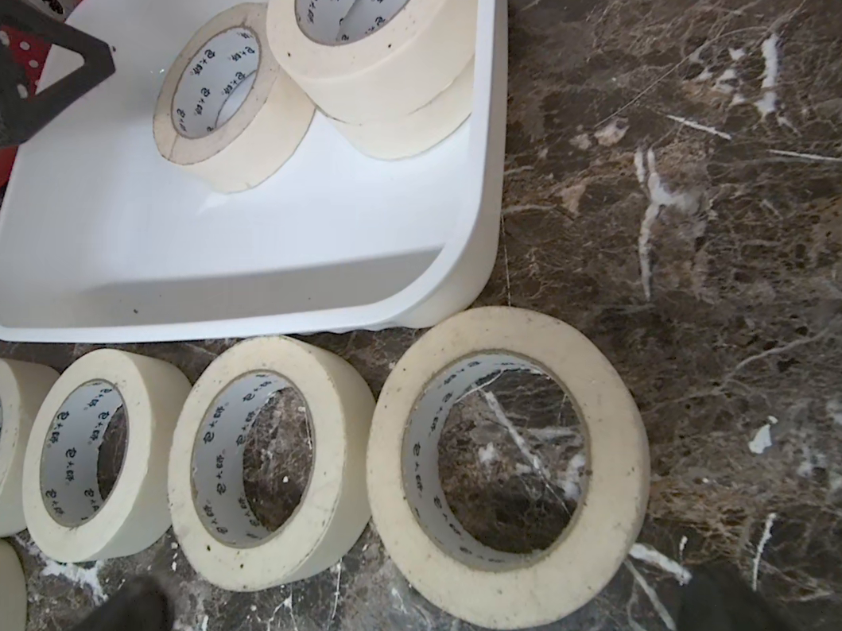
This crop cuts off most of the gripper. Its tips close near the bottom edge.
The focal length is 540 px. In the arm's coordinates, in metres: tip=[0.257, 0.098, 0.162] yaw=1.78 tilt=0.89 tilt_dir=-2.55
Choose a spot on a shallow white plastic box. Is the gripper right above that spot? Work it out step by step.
Shallow white plastic box: at (360, 243)
Where the gripper would land: (565, 549)
Gap right in the picture ≈ -0.115 m
Gap up in the picture ≈ 0.149 m
Picture right, in the arm's axes = (cos(yaw), sin(yaw)) = (cos(1.78), sin(1.78)) = (-0.208, 0.978)
Picture up, in the arm's axes = (-sin(yaw), cos(yaw)) = (-0.978, -0.208)
Move = gap right · picture right + gap up · picture up = -0.115 · (-0.208, 0.978) + 0.149 · (-0.978, -0.208) = (-0.122, -0.143) m
New position = tip + move = (0.257, 0.098) + (-0.122, -0.143) = (0.135, -0.045) m
Length of the move = √((-0.122)² + (-0.143)²) = 0.188 m
Lined up (within 0.02 m)? 0.188 ≥ 0.02, so no
